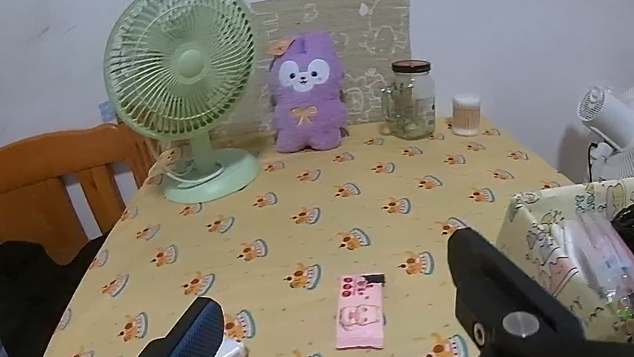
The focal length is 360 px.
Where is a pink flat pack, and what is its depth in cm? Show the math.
Pixel: (360, 312)
Edge pixels: (337, 311), (382, 311)
Span in the image = 382 - 337 = 45 px
Actual span ≈ 4.0 cm
Distance = focal length · actual span / span in the image = 360 · 4.0 / 45 = 32.0 cm
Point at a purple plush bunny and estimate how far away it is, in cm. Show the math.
Pixel: (307, 97)
Edge pixels: (272, 94), (341, 90)
Span in the image = √((341 - 272)² + (94 - 90)²) = 69 px
Actual span ≈ 12.6 cm
Distance = focal length · actual span / span in the image = 360 · 12.6 / 69 = 65.7 cm
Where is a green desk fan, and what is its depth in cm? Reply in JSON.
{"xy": [184, 82], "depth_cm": 38.6}
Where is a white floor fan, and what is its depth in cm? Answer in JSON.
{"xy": [633, 135], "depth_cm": 67.2}
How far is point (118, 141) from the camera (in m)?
0.628
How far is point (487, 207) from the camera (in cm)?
45.2
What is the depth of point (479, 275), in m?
0.086
